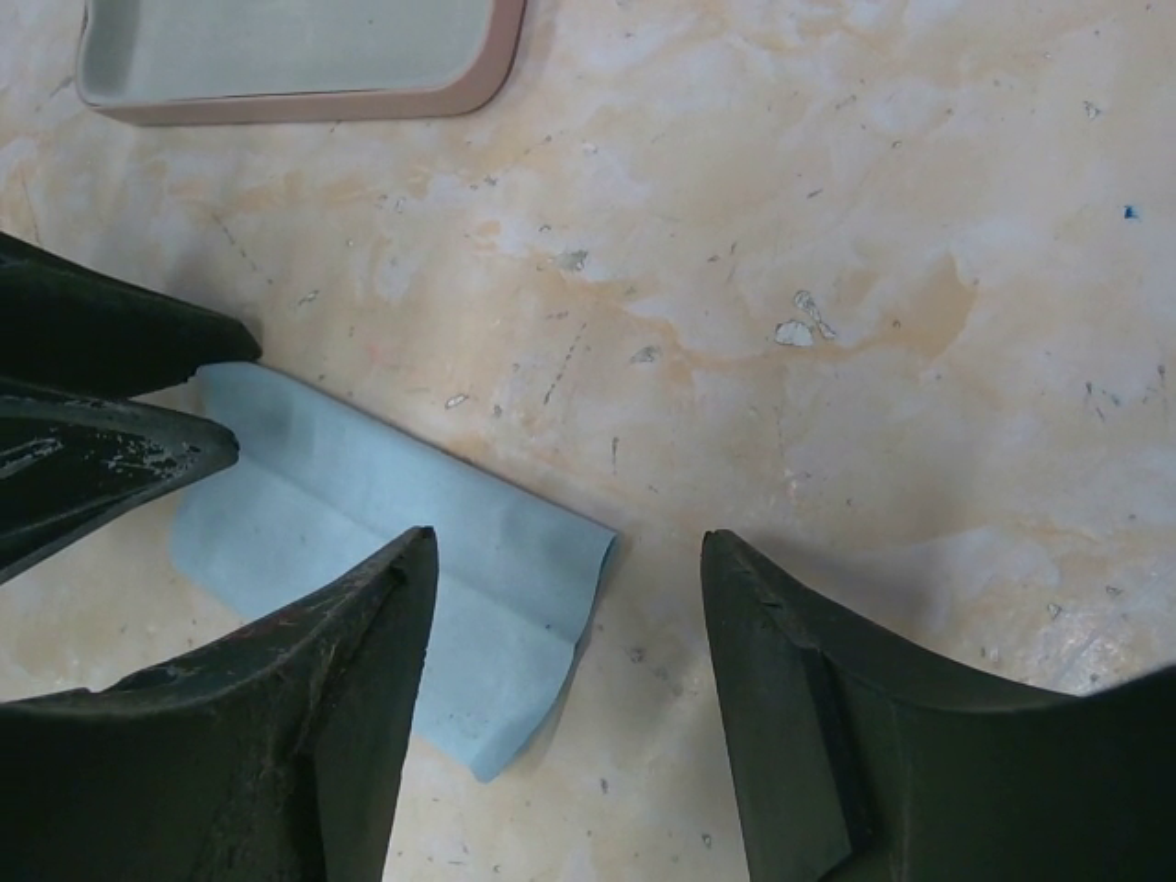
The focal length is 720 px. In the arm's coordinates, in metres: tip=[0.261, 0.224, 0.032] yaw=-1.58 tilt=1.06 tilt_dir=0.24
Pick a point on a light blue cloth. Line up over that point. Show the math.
Light blue cloth: pixel (324, 486)
Spot straight below the gripper: (602, 545)
Offset right in the image ≈ -0.084 m
Offset up in the image ≈ 0.016 m
Image right, in the arm's axes = (cos(yaw), sin(yaw)) = (cos(-1.58), sin(-1.58)) = (-0.009, -1.000)
Image up, in the arm's axes = (-sin(yaw), cos(yaw)) = (1.000, -0.009)
Move = offset right × image right + offset up × image up = -0.084 × (-0.009, -1.000) + 0.016 × (1.000, -0.009) = (0.017, 0.084) m
New position = tip + move = (0.261, 0.224) + (0.017, 0.084) = (0.278, 0.308) m
Distance to move = √(0.017² + 0.084²) = 0.086 m
Lined up already (within 0.02 m)? 0.086 ≥ 0.02, so no
